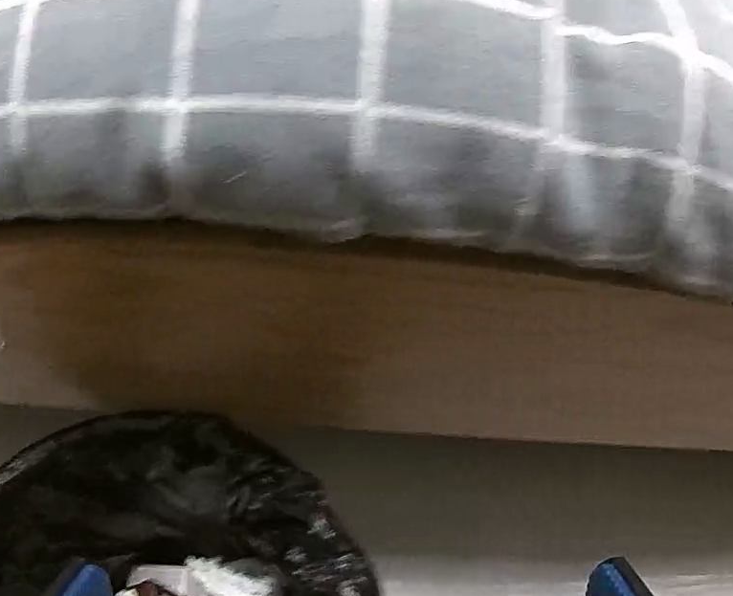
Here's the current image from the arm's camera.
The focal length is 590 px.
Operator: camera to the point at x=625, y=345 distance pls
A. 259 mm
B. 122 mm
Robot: A. 259 mm
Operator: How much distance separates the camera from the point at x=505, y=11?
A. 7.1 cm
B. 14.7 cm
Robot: B. 14.7 cm
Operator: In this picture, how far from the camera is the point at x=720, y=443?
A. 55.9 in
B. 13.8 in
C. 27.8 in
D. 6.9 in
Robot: B. 13.8 in
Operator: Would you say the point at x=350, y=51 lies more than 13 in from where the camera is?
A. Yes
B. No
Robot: B. No
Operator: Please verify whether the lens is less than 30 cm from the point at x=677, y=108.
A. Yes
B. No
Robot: A. Yes
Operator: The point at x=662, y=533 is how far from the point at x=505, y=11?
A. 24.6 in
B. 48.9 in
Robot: A. 24.6 in
